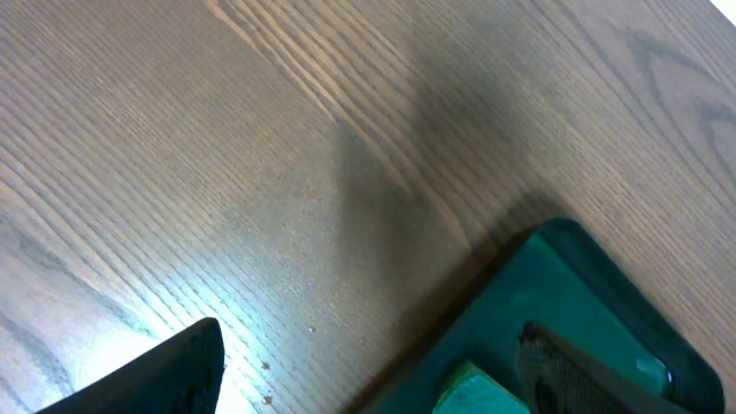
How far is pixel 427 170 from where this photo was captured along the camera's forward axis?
283 millimetres

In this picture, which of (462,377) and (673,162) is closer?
(462,377)

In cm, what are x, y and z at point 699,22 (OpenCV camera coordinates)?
(30.9, -17.4, 34.8)

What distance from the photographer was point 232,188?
257 millimetres

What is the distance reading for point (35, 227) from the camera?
233 millimetres

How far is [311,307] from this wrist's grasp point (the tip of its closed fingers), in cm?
16.9

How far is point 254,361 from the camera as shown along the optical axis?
0.245 meters

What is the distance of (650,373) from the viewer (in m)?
0.289

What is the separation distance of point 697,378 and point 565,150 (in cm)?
18.9

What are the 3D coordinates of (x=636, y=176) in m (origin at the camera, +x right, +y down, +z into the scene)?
(0.226, -0.027, 0.315)

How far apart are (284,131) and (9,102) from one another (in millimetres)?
174

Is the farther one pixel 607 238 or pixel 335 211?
pixel 607 238

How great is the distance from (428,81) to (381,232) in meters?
0.125

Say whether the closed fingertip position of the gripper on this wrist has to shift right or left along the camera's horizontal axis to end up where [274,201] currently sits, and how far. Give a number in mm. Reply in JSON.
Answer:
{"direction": "left", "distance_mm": 66}

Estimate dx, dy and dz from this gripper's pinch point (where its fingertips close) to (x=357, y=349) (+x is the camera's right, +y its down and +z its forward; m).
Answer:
(-0.009, 0.064, 0.162)

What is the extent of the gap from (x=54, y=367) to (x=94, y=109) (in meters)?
0.165

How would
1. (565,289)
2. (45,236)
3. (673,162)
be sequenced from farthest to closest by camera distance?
(673,162), (565,289), (45,236)

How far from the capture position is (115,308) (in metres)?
0.235

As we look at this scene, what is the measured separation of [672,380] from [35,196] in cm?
46.9

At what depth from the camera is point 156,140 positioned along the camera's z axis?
0.827 feet

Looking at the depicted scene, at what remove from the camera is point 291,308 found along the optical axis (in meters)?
0.253

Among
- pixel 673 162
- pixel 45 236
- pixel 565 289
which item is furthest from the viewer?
pixel 673 162

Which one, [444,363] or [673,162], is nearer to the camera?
[444,363]

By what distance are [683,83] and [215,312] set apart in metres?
0.437

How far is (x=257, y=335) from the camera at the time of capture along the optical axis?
0.248 meters

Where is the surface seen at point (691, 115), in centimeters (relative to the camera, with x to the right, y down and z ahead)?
(28.9, -8.3, 33.3)

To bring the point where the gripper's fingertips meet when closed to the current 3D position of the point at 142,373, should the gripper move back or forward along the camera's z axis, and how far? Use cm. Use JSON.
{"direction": "back", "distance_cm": 3.1}
